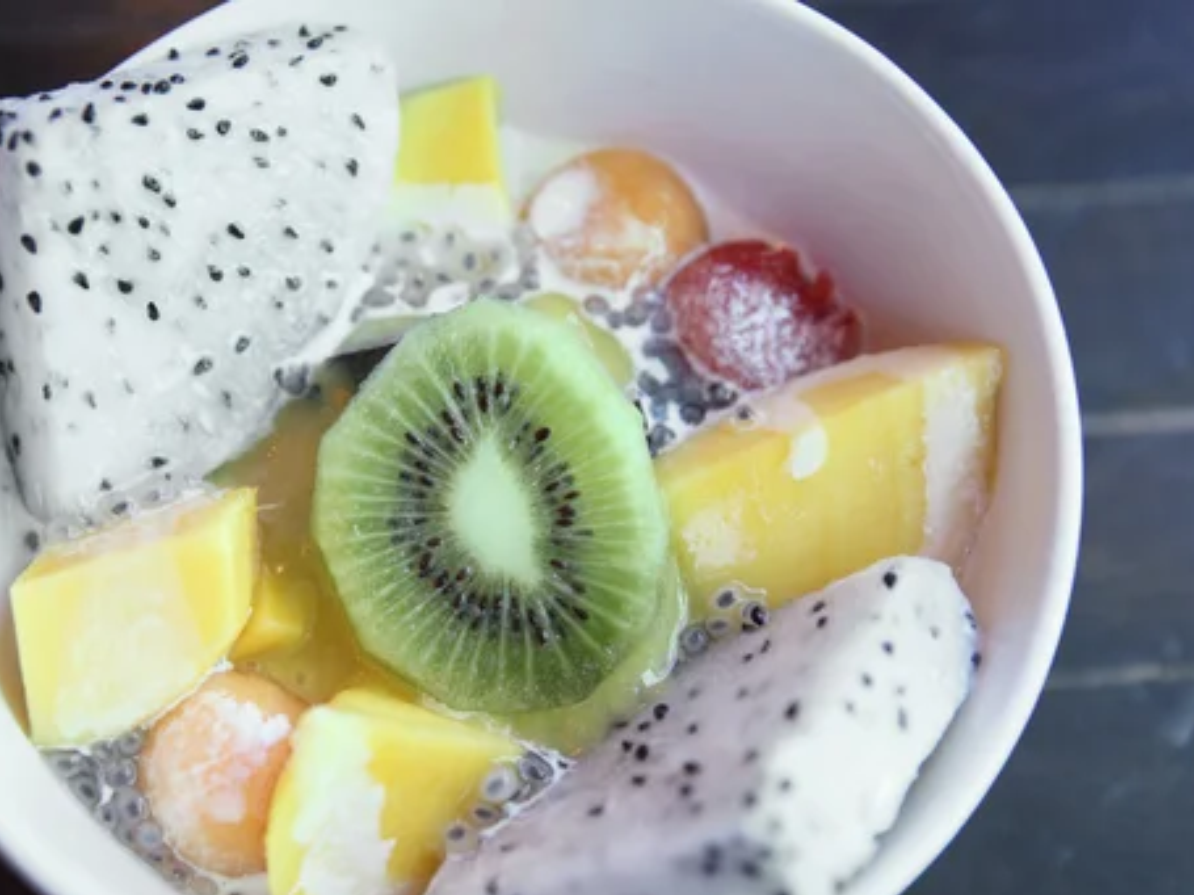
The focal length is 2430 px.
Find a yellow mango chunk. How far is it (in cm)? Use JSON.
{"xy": [838, 473], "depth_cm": 28.9}
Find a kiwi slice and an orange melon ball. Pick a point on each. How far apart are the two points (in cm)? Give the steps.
Kiwi slice: at (492, 510), depth ≈ 29.1 cm
Orange melon ball: at (219, 770), depth ≈ 28.4 cm
Gap in the image plane ≈ 4.4 cm
Depth gap = 29.1 - 28.4 = 0.7 cm
Distance = sqrt(gap in the image plane^2 + depth gap^2) = sqrt(4.4^2 + 0.7^2) = 4.5 cm
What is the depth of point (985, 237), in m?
0.290
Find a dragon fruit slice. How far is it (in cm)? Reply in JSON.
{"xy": [720, 791], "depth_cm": 25.3}
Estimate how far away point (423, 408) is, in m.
0.289
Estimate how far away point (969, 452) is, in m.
0.292
